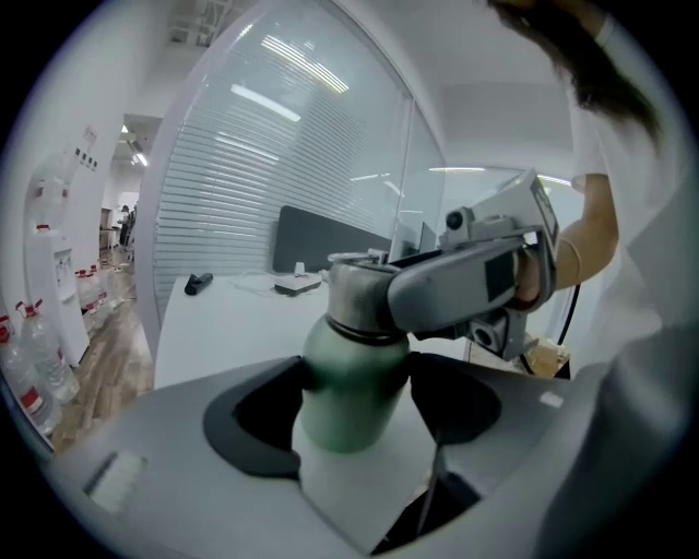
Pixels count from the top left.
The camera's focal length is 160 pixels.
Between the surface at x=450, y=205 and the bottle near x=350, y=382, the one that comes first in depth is the bottle near x=350, y=382.
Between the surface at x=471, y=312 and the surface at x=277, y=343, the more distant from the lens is the surface at x=277, y=343.
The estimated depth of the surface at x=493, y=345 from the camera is 101 millimetres.
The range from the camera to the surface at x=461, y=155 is 1715 millimetres.
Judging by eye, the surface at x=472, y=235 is 117 millimetres from the camera.
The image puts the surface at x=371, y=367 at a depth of 78 millimetres.
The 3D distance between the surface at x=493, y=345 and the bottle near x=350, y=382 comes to 115 millimetres.
